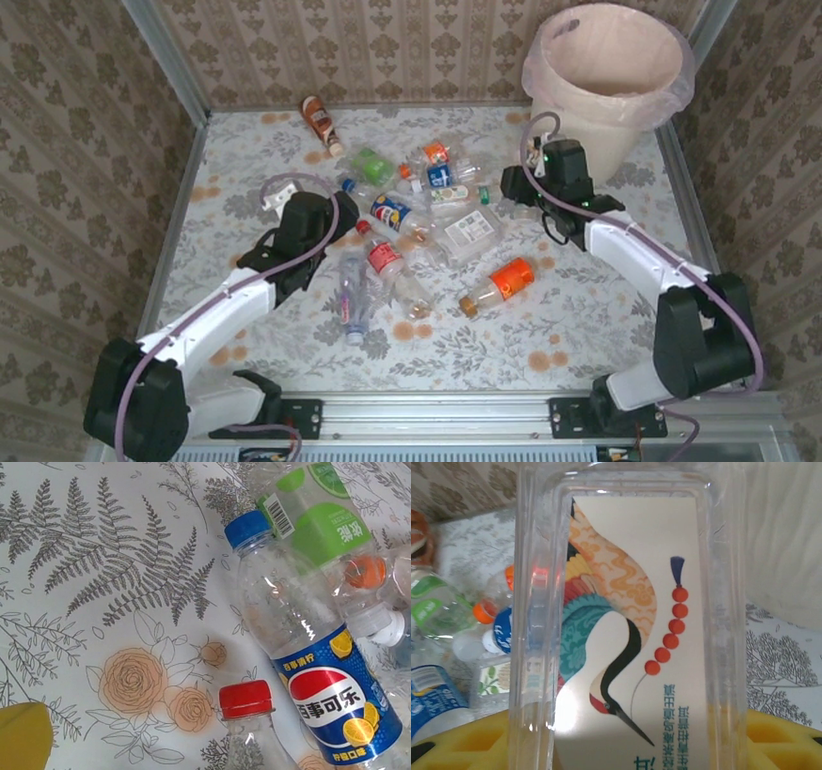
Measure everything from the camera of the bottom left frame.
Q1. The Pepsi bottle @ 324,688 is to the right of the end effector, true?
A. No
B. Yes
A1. B

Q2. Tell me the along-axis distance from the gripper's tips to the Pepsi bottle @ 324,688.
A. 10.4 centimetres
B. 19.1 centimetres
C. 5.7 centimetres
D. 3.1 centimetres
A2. A

